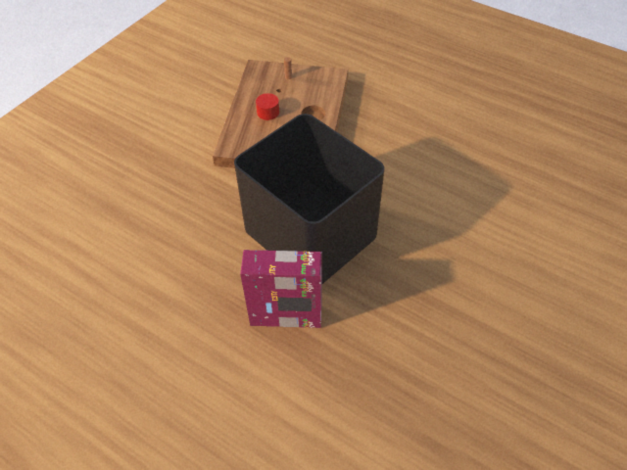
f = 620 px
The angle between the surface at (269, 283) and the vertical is 0°.
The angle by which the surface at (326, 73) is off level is 0°.
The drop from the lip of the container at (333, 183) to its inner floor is 79 millimeters.
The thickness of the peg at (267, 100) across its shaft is 22 millimeters.
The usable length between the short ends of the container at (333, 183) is 87 millimeters.
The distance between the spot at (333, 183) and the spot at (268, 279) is 141 millimeters.
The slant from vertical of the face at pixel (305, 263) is 90°.
